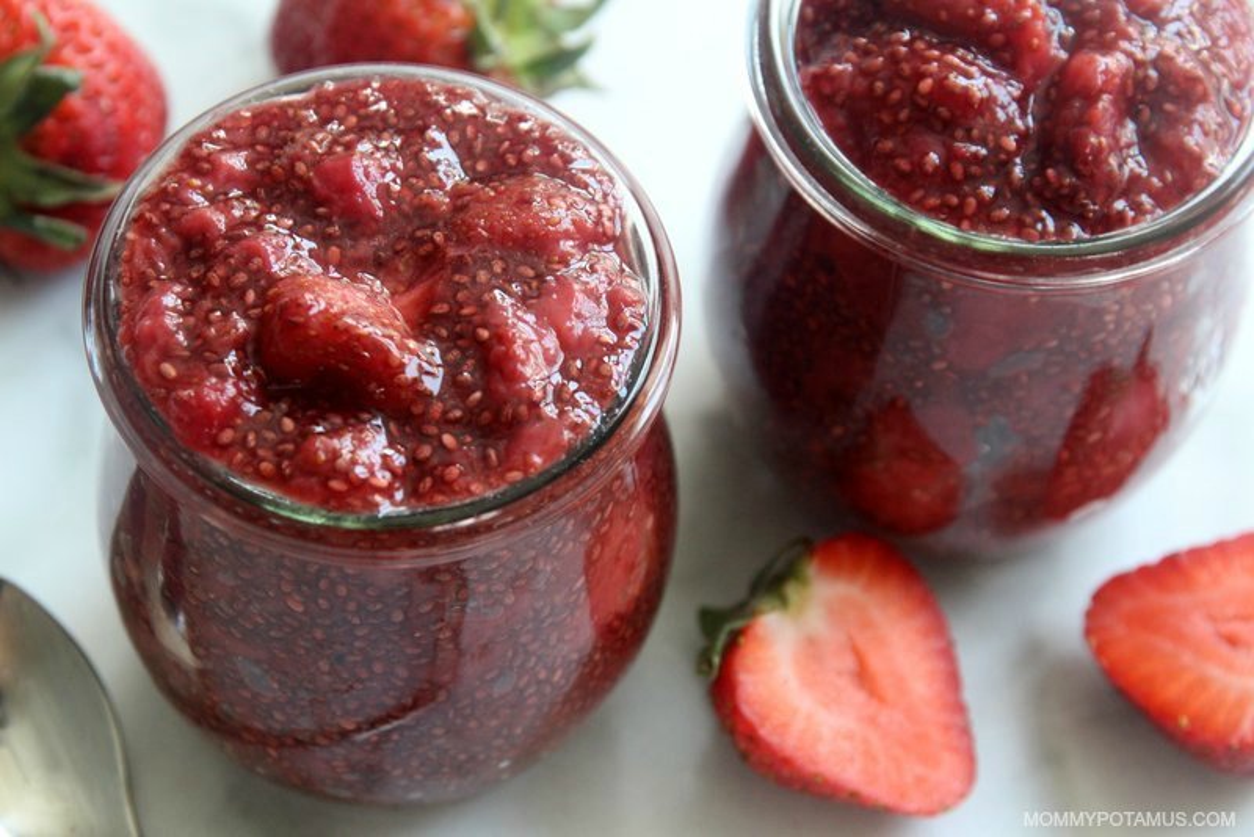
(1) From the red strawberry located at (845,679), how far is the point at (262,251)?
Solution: 11.0 centimeters
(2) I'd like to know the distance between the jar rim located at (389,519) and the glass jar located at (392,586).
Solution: 1.6 centimeters
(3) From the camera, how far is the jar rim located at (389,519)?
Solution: 26.7 centimeters
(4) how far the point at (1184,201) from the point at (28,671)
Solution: 16.8 centimeters
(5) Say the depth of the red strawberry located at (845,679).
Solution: 34.0 centimeters
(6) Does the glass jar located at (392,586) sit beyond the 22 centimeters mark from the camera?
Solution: yes
